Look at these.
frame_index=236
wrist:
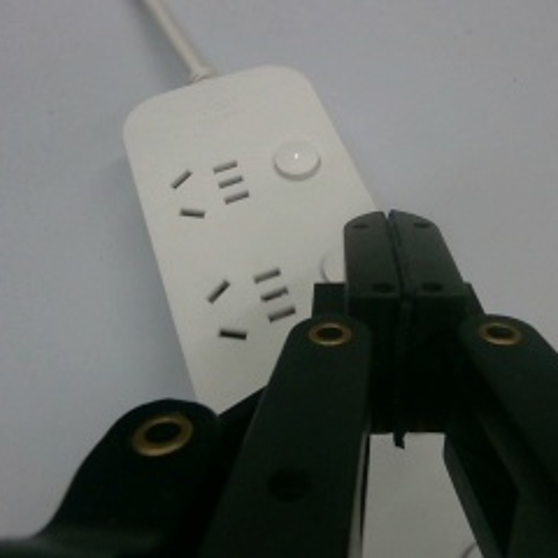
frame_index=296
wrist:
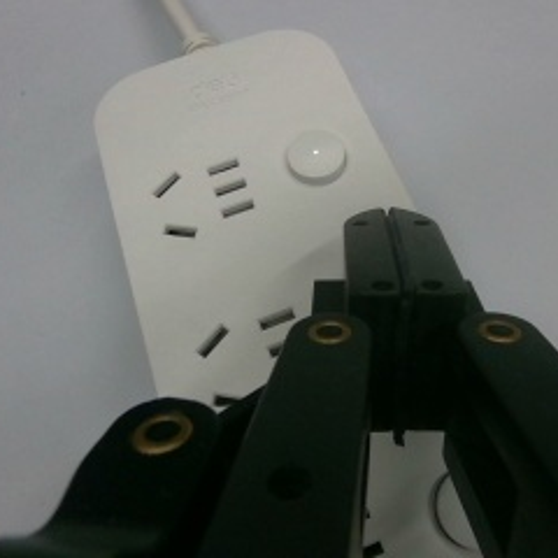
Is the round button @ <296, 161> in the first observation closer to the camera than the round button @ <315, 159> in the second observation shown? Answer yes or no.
no
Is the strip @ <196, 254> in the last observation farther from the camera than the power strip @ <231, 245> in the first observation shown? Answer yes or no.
no
